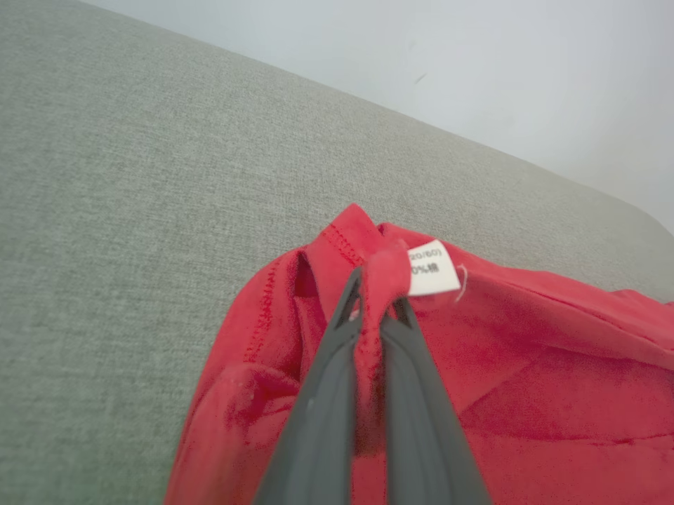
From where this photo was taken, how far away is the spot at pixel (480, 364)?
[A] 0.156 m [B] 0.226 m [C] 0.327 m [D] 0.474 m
A
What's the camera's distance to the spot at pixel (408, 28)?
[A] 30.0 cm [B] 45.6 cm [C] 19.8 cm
B
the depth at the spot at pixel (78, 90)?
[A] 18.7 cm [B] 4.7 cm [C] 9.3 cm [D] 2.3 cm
A
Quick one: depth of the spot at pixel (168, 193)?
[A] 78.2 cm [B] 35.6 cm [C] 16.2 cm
C
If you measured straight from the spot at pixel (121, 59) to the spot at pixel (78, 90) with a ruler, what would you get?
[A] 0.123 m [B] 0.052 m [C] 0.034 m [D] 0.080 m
B
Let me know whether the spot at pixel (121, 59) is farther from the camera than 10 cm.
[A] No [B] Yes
B
